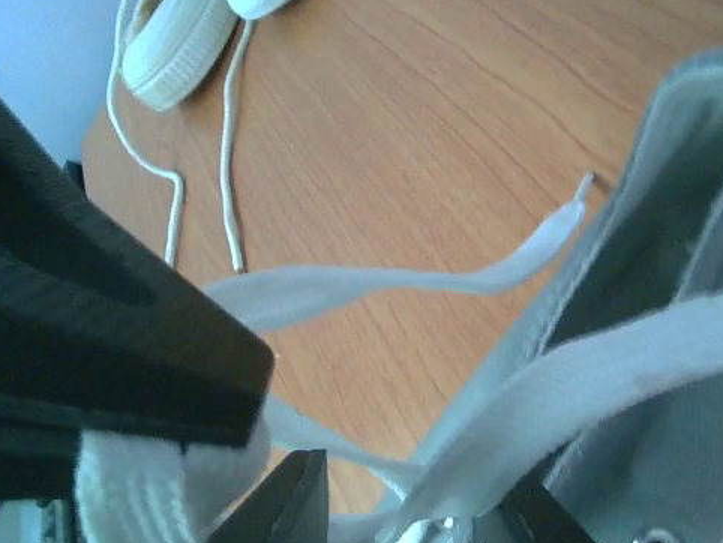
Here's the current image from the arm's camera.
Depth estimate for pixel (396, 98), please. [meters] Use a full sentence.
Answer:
Seen from the camera, pixel (396, 98) lies at a depth of 0.268 m.
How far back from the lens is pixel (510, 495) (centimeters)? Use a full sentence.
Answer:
The estimated depth of pixel (510, 495) from the camera is 7.1 cm.
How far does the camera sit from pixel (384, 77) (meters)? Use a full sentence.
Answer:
Along the camera's viewing axis, pixel (384, 77) is 0.279 m out.
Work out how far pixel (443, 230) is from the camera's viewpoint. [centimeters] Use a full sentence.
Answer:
The distance from the camera to pixel (443, 230) is 22.5 cm.
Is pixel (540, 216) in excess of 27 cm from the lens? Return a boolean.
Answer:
False
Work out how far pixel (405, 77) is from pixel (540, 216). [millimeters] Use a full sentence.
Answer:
A string stretched from pixel (405, 77) to pixel (540, 216) would measure 110 mm.
